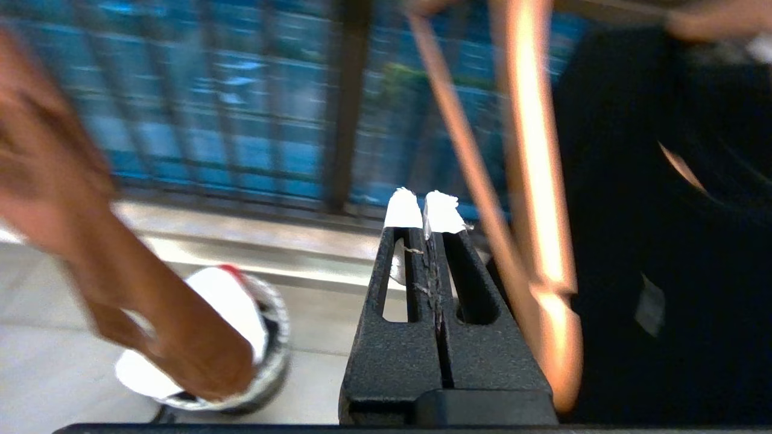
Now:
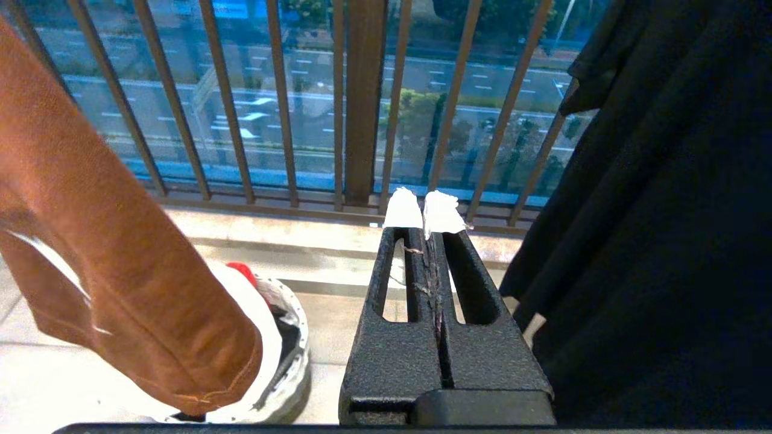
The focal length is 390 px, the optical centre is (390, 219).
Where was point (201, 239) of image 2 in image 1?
[194, 237]
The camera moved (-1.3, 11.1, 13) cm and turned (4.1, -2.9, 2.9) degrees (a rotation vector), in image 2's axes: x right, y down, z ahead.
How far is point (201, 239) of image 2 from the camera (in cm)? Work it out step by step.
Same point in image 1: (194, 237)
Lens distortion: small
With the camera's turn undone = (194, 237) rotated by (-4.1, 2.9, -2.9) degrees = (219, 274)
Disparity in y = 274 - 239 = 35 px
Pixels from centre = 274 - 219 = 55 px
Depth = (focal length * move down - pixels from centre * move ahead) / disparity = (390 * 11.1 - 55 * 13) / 35 = (4329 - 715) / 35 = 3614 / 35 = 103.3 cm
